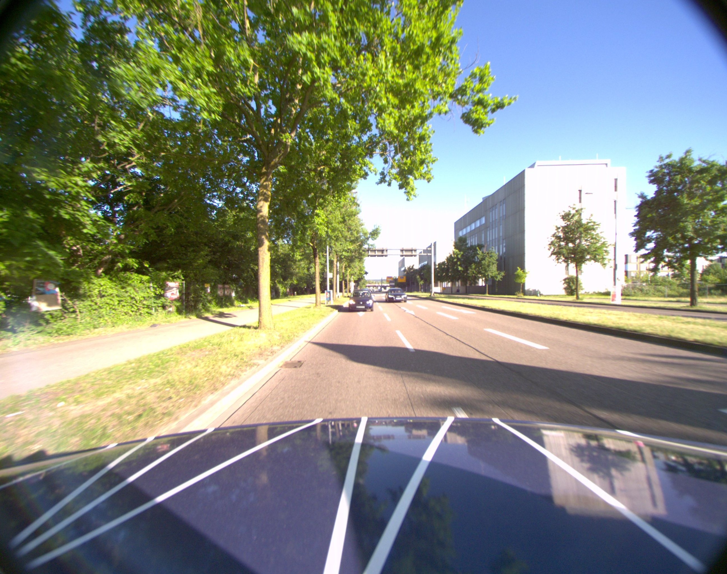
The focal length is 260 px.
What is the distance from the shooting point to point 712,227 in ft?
53.0

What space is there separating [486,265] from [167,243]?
1837 inches

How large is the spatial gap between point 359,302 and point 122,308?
10984mm

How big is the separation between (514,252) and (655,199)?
33.5 meters

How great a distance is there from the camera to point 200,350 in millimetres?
6517

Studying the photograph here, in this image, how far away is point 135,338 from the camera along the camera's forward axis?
26.4 ft

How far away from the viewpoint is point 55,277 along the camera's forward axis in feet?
19.4

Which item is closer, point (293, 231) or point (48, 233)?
point (48, 233)

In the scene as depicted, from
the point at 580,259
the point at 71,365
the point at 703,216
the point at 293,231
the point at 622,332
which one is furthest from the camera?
the point at 580,259

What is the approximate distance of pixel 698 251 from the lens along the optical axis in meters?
16.4

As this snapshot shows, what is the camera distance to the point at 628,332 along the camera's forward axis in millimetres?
7227

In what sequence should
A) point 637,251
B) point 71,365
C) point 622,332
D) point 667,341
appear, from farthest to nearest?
1. point 637,251
2. point 622,332
3. point 667,341
4. point 71,365

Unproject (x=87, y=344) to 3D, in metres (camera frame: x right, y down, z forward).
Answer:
(-7.64, 1.50, 7.02)

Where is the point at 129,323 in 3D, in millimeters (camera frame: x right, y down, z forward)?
(-8511, 1213, 9216)

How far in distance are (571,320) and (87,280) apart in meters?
16.9

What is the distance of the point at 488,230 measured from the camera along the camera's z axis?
6187cm

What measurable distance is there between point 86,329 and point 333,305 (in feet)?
49.0

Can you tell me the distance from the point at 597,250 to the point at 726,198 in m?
10.2

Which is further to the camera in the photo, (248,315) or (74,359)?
(248,315)

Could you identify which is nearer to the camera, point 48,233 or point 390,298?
point 48,233

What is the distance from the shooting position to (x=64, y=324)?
725cm

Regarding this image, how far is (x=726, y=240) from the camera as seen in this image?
596 inches

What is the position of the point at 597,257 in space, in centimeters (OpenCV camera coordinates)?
(2273, -317, 2495)
